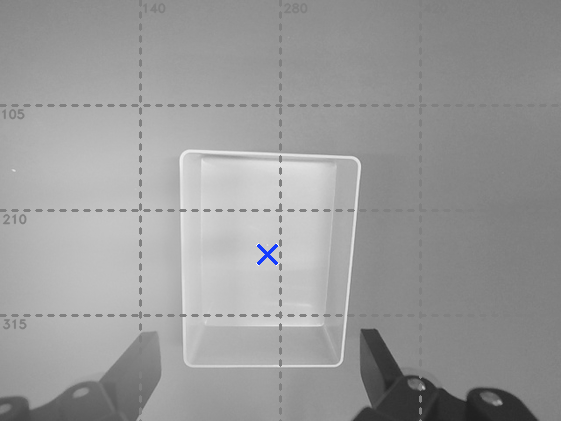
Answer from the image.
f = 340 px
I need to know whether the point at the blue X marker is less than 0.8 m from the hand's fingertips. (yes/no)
Yes
